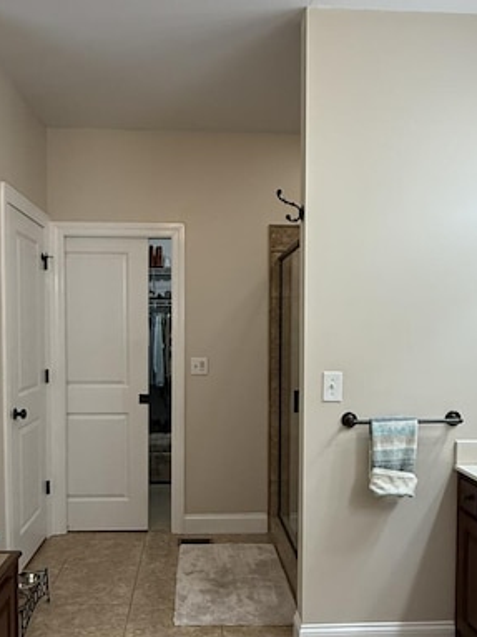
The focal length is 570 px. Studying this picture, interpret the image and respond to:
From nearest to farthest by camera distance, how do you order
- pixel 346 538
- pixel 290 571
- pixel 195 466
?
pixel 346 538
pixel 290 571
pixel 195 466

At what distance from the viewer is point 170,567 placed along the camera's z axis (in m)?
3.22

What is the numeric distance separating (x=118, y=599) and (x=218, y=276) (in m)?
2.08

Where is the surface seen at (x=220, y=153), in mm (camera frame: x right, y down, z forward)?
(-132, -1074, 3902)

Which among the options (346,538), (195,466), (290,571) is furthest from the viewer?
(195,466)

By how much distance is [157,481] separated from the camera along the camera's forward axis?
5269 millimetres

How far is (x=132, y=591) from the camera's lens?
2908 mm

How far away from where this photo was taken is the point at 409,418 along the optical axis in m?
2.41

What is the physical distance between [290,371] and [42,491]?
5.79ft

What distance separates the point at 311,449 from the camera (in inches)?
94.2

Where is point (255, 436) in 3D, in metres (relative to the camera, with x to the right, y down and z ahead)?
(0.11, 0.83, 3.85)

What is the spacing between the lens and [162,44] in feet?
8.95

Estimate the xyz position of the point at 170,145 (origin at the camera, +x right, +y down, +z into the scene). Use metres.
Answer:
(-0.46, -1.12, 3.88)

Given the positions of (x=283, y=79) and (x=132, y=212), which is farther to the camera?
(x=132, y=212)

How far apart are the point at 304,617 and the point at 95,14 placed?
2.70m

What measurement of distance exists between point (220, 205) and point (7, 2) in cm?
180

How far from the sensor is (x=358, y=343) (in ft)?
7.95

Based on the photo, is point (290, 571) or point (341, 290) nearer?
point (341, 290)

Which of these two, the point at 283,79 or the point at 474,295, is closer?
the point at 474,295

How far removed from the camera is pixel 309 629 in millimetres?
2349

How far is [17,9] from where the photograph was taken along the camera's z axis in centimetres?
242

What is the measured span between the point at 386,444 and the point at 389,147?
1242 millimetres

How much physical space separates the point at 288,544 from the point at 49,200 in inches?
104
